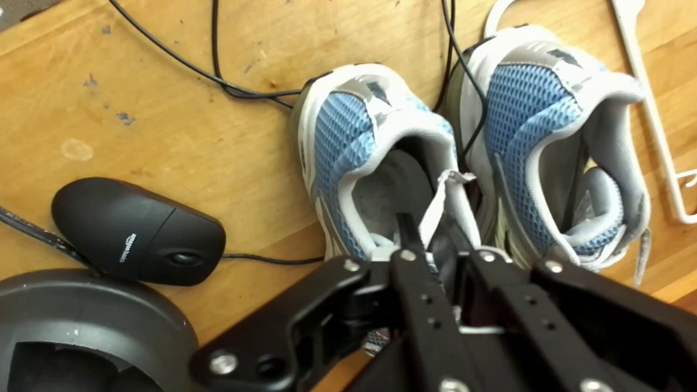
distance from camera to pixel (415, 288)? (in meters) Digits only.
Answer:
0.103
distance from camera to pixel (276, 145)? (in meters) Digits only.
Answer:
0.275
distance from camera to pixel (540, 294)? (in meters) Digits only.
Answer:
0.100
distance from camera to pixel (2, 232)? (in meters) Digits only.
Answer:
0.257
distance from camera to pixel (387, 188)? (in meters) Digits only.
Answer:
0.261
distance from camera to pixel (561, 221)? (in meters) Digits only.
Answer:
0.303
